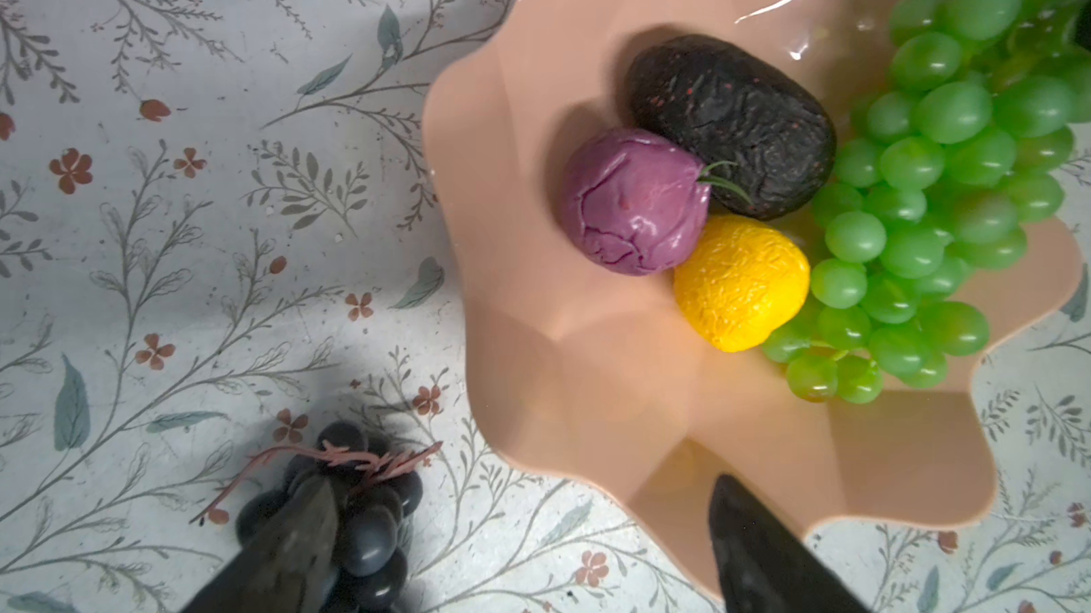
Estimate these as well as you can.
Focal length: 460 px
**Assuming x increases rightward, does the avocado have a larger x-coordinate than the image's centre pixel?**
yes

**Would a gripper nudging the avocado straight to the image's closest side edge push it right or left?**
right

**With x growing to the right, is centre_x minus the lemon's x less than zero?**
yes

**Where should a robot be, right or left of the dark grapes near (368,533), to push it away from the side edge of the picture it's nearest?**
left

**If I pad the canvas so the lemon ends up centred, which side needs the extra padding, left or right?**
right

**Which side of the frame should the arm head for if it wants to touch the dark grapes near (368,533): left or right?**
left

